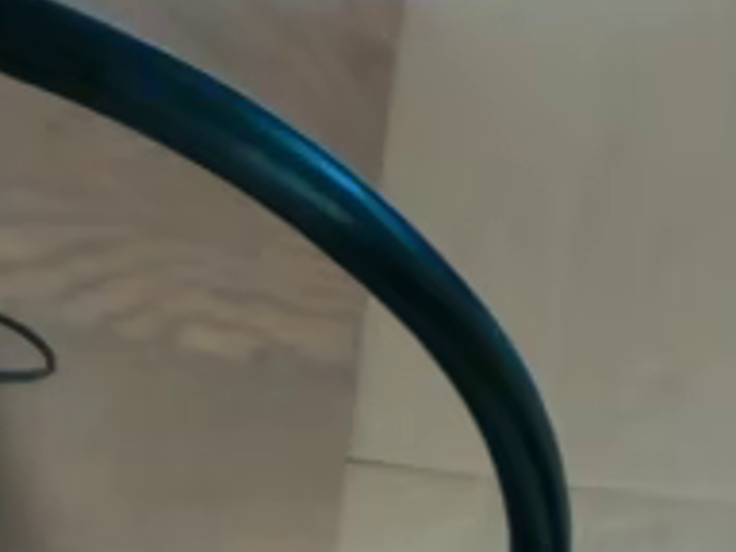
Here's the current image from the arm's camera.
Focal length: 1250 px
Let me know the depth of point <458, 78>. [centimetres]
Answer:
104.2 centimetres
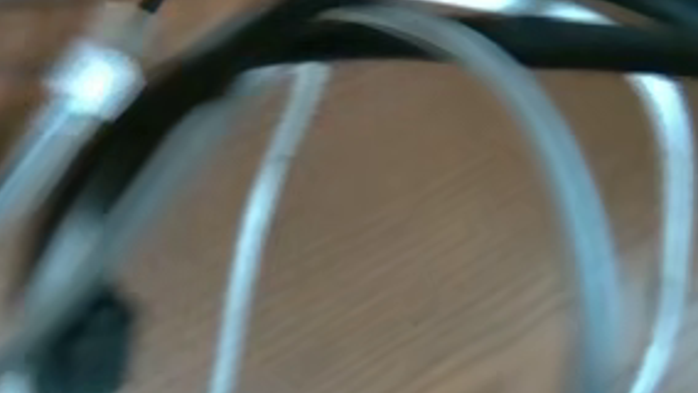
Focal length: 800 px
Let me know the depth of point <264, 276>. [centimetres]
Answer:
28.7 centimetres
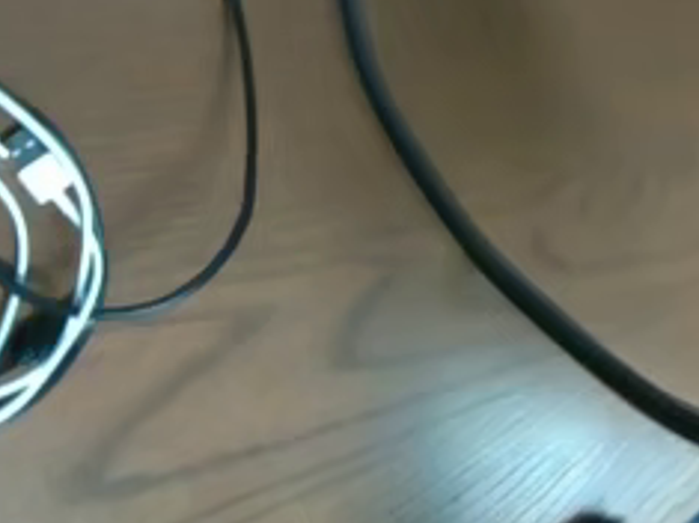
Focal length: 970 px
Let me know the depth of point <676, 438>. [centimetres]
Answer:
73.6 centimetres
